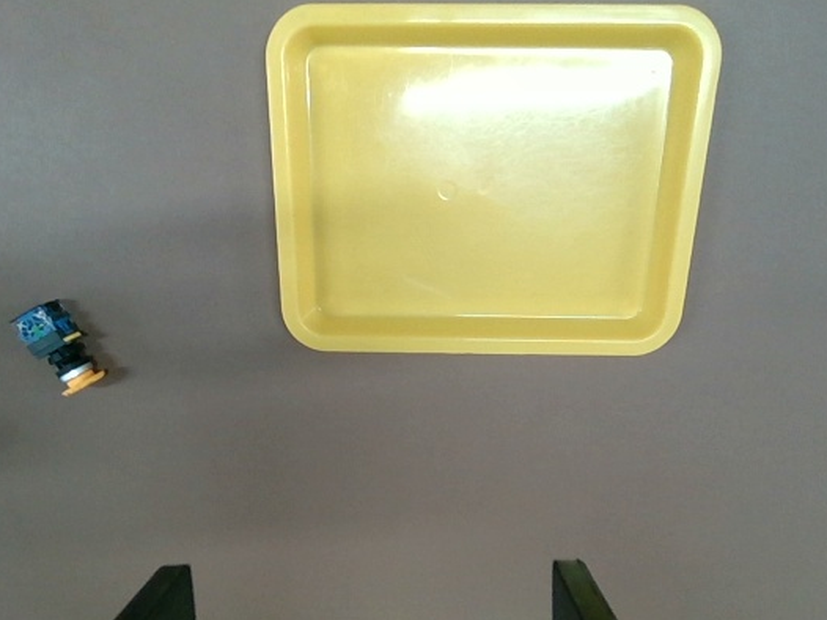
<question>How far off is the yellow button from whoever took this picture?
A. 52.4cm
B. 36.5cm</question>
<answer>A.</answer>
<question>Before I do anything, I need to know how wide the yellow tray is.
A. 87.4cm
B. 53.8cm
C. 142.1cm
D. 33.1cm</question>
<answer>D.</answer>
